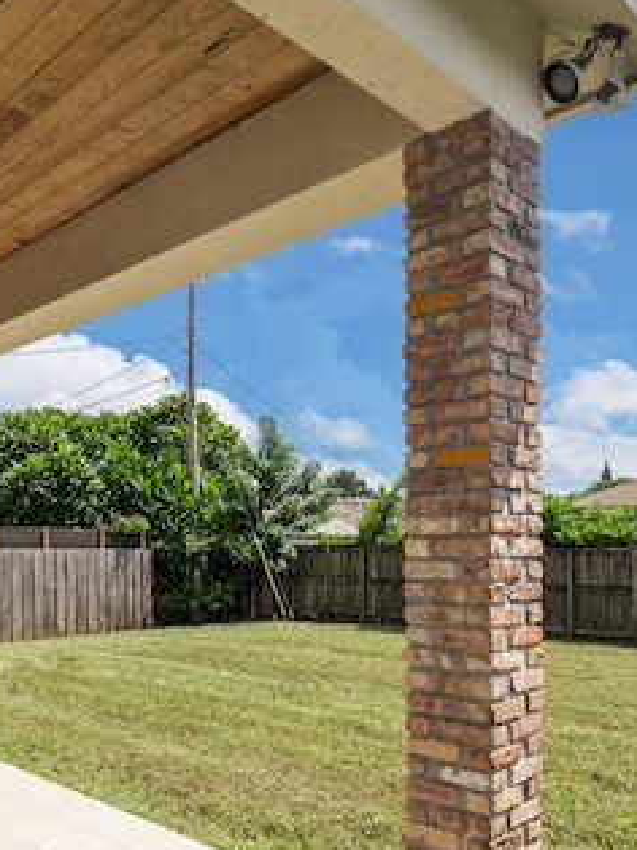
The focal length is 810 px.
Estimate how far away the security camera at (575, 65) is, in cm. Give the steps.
Edge pixels: (540, 75), (627, 75)
Actual size ≈ 26.5 cm
Size in the image = 627 - 540 = 87 px
Distance = focal length × actual size / size in the image = 810 × 26.5 / 87 = 246.7 cm
